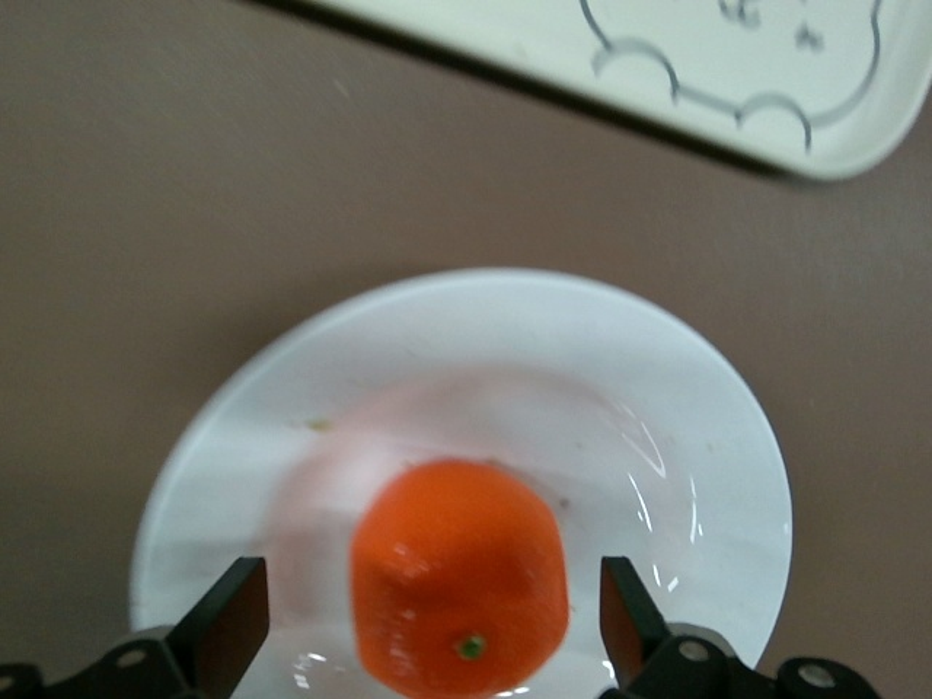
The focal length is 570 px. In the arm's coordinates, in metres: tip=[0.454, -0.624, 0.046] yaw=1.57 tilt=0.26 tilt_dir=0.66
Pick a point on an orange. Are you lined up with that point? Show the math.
Orange: pixel (459, 575)
Where the gripper would land: (435, 568)
Error right in the image ≈ 0.006 m
Error up in the image ≈ 0.002 m
Image right, in the arm's axes = (cos(yaw), sin(yaw)) = (cos(1.57), sin(1.57)) = (0.001, 1.000)
Image up, in the arm's axes = (-sin(yaw), cos(yaw)) = (-1.000, 0.001)
Move = error right × image right + error up × image up = 0.006 × (0.001, 1.000) + 0.002 × (-1.000, 0.001) = (-0.002, 0.006) m
Goal = tip + move = (0.454, -0.624) + (-0.002, 0.006) = (0.452, -0.618) m
Length of the move = √((-0.002)² + 0.006²) = 0.006 m
Lined up (within 0.02 m)? 0.006 < 0.02, so yes
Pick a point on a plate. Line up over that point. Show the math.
Plate: pixel (583, 379)
Where the gripper would land: (435, 568)
Error right in the image ≈ 0.056 m
Error up in the image ≈ 0.043 m
Image right, in the arm's axes = (cos(yaw), sin(yaw)) = (cos(1.57), sin(1.57)) = (0.001, 1.000)
Image up, in the arm's axes = (-sin(yaw), cos(yaw)) = (-1.000, 0.001)
Move = error right × image right + error up × image up = 0.056 × (0.001, 1.000) + 0.043 × (-1.000, 0.001) = (-0.043, 0.056) m
Goal = tip + move = (0.454, -0.624) + (-0.043, 0.056) = (0.411, -0.568) m
Length of the move = √((-0.043)² + 0.056²) = 0.071 m
Lined up to begin with (within 0.02 m)? 0.071 ≥ 0.02, so no
